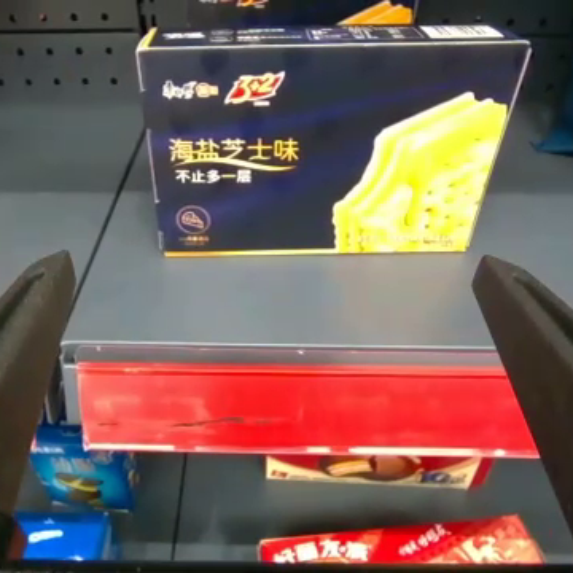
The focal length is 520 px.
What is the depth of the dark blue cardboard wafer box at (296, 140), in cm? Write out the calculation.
Actual span ≈ 16.7 cm
Opposite edges: (148, 143), (502, 137)
Span in pixels = √((502 − 148)² + (143 − 137)²) = 354 px
Distance = focal length × actual span / span in pixels = 520 × 16.7 / 354 = 24.5 cm
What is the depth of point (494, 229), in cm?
30.0
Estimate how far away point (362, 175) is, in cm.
25.8
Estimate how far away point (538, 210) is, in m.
0.314
